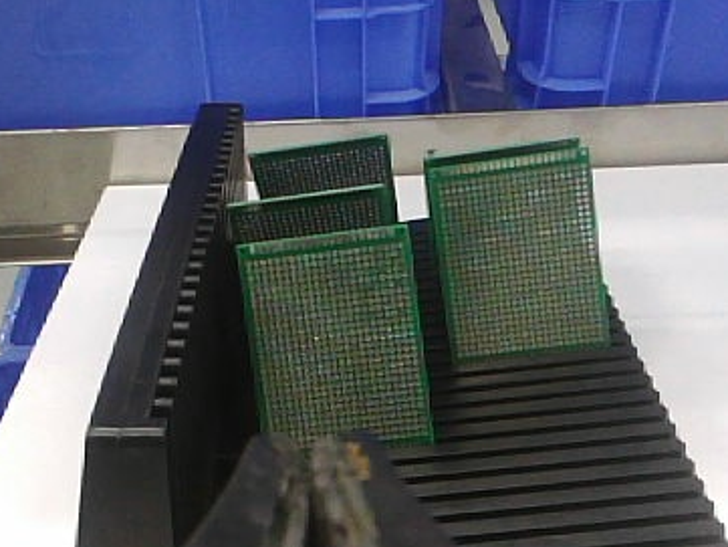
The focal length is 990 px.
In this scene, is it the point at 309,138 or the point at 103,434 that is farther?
the point at 309,138

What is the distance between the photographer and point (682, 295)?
48.6 centimetres

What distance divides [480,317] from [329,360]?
7.0 cm

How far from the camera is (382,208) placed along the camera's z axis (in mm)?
375

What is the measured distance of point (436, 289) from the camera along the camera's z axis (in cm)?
42.1

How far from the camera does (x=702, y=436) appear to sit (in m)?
0.395

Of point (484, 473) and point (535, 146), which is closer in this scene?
point (484, 473)

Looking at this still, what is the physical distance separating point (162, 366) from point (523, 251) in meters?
0.162

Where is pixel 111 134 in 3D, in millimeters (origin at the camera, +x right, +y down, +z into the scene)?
(-151, -84, 586)

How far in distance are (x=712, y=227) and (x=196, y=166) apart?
296mm

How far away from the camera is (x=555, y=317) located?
38.4cm

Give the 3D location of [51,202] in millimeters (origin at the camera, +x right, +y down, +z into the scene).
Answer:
(-195, -44, 609)

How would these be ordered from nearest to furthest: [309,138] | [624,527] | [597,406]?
[624,527] → [597,406] → [309,138]

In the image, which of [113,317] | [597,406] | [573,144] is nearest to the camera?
[597,406]

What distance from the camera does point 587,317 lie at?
38.5 centimetres

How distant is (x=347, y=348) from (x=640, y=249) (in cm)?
24.0

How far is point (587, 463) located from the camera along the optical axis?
0.331 metres

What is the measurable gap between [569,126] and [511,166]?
0.240 metres

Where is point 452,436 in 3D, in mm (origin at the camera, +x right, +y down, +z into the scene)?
(31, 57, 349)

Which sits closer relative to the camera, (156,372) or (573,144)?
(156,372)

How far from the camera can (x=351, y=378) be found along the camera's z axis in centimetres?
34.5

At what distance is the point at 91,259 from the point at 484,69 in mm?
286

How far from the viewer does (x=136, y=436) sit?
0.246 meters
